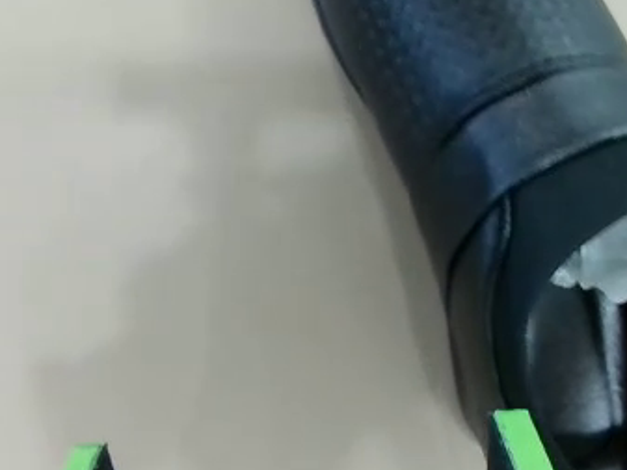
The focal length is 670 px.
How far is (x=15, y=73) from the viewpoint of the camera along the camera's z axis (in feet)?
0.672

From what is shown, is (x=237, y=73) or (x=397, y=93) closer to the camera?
(x=397, y=93)

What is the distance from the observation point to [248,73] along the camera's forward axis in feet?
0.717

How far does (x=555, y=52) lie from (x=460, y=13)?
0.027 metres

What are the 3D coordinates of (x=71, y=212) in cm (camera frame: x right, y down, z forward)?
(-8.0, -0.8, 21.5)

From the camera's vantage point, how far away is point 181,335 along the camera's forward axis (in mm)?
227

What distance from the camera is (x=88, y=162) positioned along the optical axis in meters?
0.213

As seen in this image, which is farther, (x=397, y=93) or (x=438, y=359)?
(x=438, y=359)

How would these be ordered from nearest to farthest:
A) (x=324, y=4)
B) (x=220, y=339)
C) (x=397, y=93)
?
(x=397, y=93) < (x=324, y=4) < (x=220, y=339)

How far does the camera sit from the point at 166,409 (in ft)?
0.752

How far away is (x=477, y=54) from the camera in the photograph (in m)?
0.166

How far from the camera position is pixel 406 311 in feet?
0.785

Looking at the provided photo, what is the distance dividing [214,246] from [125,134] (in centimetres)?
4.8

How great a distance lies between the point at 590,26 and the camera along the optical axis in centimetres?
16.5

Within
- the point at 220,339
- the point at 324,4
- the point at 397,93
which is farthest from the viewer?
the point at 220,339

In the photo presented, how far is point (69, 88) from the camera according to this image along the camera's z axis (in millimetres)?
209

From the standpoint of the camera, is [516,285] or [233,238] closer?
[516,285]

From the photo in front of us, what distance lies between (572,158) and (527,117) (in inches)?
0.59

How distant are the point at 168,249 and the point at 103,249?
0.072ft

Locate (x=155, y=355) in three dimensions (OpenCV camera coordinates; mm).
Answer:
(-54, 42, 226)

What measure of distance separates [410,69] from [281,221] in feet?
0.242

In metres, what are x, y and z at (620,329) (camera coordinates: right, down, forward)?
(0.098, 0.030, 0.199)

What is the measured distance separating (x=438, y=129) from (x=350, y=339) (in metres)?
0.093
